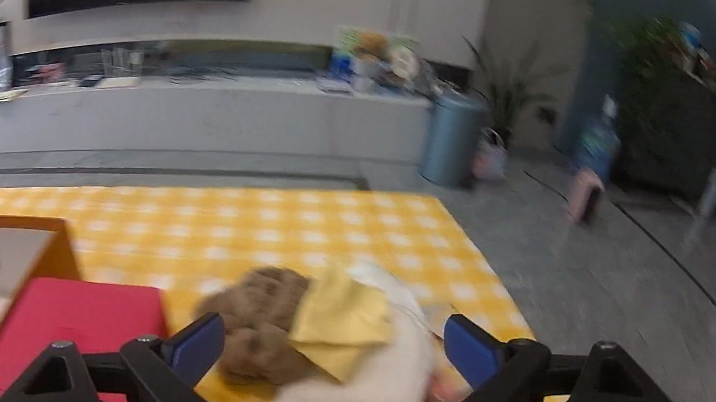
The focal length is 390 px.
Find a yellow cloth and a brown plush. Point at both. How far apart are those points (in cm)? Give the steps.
Yellow cloth: at (343, 315), depth ~ 33.6 cm
Brown plush: at (258, 308), depth ~ 34.4 cm
Offset across the image ~ 7.6 cm
Depth offset = 34.4 - 33.6 = 0.8 cm
Straight-line distance = sqrt(offset across the image**2 + depth offset**2) = sqrt(7.6**2 + 0.8**2) = 7.6 cm
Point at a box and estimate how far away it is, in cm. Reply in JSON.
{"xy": [2, 256], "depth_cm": 31.7}
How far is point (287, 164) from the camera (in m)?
1.640
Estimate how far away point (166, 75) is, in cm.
163.3
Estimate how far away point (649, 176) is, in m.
2.001
